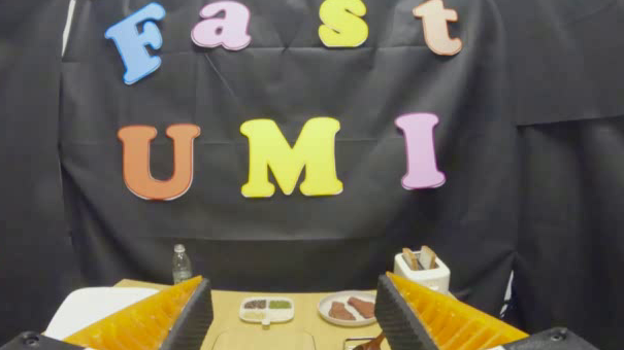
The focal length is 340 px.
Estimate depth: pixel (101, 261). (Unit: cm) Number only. 106.4
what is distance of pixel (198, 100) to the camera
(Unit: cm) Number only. 113.6
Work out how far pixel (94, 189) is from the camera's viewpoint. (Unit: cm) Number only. 103.6
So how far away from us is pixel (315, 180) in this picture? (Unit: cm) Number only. 116.2
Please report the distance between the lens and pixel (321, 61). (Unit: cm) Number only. 118.8
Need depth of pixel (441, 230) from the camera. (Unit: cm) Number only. 117.2
